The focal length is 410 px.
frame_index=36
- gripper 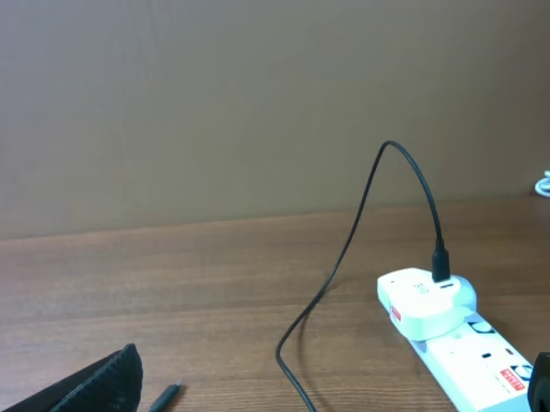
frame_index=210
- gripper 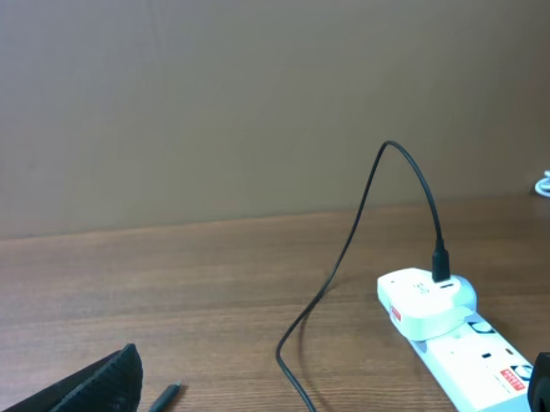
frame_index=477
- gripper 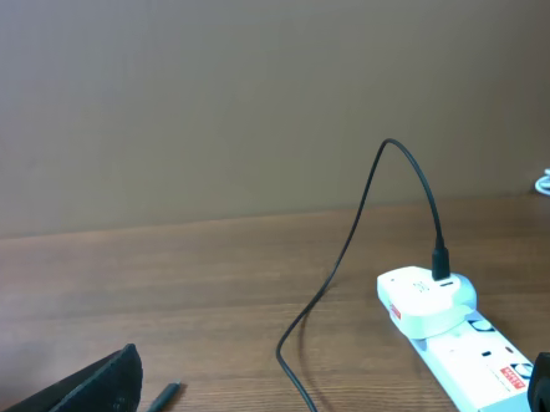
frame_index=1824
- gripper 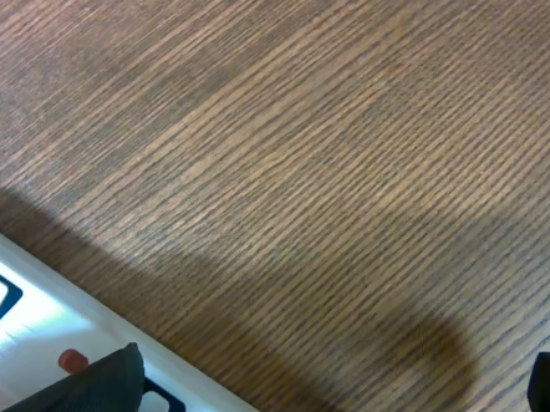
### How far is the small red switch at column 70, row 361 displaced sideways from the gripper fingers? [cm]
Roughly 6.8 centimetres left for the small red switch at column 70, row 361.

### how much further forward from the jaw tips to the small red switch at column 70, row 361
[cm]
Something like 0.7 centimetres.

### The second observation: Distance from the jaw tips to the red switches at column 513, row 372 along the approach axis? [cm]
Estimated 14.5 centimetres.

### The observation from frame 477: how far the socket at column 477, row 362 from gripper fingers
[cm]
Roughly 23.6 centimetres.

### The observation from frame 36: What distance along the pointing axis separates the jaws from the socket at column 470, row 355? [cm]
That'd be 16.4 centimetres.

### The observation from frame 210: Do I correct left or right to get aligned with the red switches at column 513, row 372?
Right.

